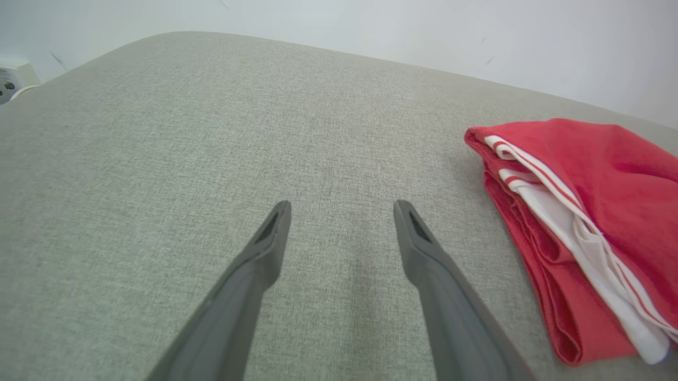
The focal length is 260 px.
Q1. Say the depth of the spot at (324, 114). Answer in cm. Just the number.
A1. 22

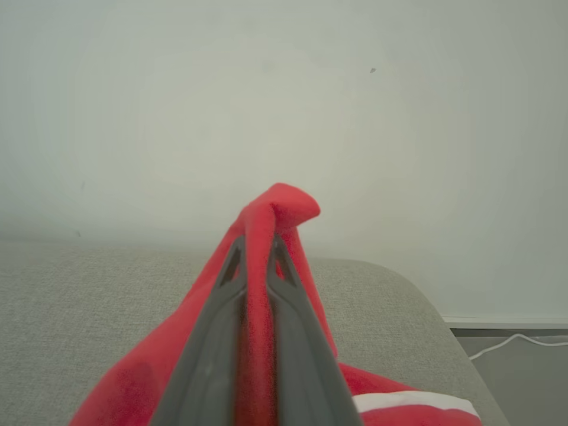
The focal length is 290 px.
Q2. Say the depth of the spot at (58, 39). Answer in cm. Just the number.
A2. 31

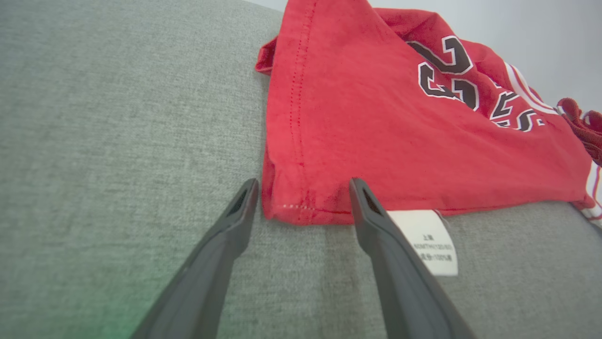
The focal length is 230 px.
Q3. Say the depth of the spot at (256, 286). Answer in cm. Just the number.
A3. 8

